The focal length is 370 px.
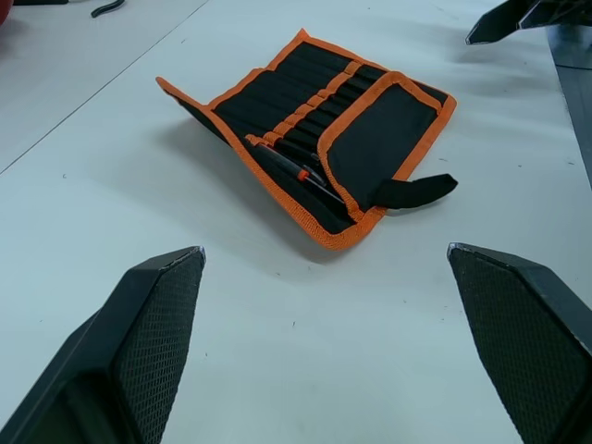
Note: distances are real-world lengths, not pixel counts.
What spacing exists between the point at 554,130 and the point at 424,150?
0.417 ft

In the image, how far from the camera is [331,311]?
18.9 cm

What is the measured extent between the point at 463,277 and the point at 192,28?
0.401 meters

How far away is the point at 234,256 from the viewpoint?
0.678ft

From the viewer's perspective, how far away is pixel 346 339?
0.585 feet

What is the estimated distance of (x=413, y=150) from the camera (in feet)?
0.867

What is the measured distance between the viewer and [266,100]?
29.5cm

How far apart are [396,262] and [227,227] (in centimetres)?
10.2

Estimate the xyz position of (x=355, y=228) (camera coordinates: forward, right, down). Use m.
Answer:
(0.216, 0.035, 0.006)

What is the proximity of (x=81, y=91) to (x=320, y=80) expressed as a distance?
205mm

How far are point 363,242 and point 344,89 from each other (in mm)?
143

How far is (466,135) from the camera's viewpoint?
11.43 inches

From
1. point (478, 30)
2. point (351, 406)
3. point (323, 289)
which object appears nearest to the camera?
point (351, 406)

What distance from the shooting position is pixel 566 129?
0.300 meters

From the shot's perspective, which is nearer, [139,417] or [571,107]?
[139,417]

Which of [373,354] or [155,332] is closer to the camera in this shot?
[155,332]

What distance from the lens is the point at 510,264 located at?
0.252 ft

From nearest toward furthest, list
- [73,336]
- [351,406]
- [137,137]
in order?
[73,336], [351,406], [137,137]

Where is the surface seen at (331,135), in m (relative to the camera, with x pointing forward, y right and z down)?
(0.254, 0.025, -0.059)

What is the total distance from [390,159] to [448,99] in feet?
0.318

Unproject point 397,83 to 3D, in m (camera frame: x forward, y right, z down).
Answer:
(0.301, 0.084, -0.113)

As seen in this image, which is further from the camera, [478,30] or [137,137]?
[478,30]

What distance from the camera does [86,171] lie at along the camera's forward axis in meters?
0.247
